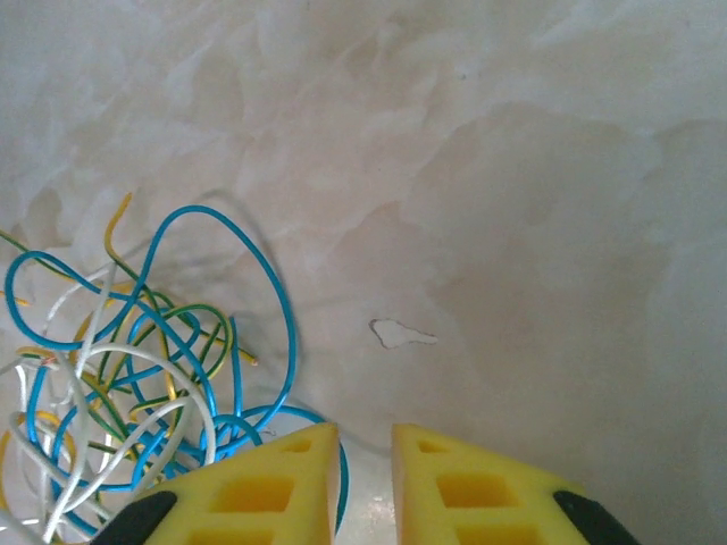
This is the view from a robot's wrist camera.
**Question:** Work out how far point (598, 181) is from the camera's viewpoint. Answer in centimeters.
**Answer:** Roughly 8.4 centimeters.

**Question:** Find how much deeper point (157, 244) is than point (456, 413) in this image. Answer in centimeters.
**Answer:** Roughly 4.4 centimeters.

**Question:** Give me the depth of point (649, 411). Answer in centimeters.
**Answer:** Roughly 8.1 centimeters.

